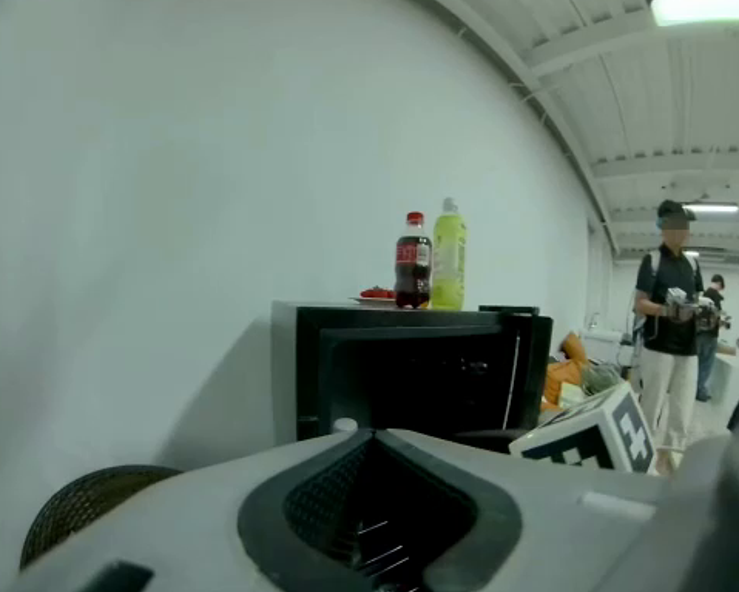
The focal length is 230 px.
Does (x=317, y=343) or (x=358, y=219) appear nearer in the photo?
(x=317, y=343)

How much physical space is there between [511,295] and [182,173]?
1.462 meters

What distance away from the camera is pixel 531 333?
0.334m

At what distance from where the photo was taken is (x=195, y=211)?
454 millimetres

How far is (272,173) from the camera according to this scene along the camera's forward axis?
545 mm

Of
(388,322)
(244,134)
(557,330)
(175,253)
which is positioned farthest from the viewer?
(557,330)

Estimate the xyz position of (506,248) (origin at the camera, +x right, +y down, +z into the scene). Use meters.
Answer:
(0.734, -0.263, 1.143)

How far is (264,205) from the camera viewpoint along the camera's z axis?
53.9 cm

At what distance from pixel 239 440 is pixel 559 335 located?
8.038 feet

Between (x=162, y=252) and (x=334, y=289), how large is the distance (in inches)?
16.94

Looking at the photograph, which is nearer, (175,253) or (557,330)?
(175,253)

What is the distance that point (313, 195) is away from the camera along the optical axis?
60.4 centimetres

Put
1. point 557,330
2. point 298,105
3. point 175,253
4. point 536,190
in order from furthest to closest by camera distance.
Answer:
point 557,330 → point 536,190 → point 298,105 → point 175,253

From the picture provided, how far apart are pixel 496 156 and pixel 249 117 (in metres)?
1.199

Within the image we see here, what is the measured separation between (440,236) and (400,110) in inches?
26.42

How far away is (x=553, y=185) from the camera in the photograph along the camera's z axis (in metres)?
1.634

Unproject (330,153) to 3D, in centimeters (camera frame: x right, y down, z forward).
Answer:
(-11.1, -41.6, 62.5)

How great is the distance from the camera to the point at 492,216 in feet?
3.494

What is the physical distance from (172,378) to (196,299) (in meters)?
0.195

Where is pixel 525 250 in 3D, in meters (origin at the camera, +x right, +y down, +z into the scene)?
(0.954, -0.295, 1.276)

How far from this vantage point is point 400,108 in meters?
0.754

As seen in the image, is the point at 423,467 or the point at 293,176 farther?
the point at 293,176

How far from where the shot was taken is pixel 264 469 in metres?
0.064
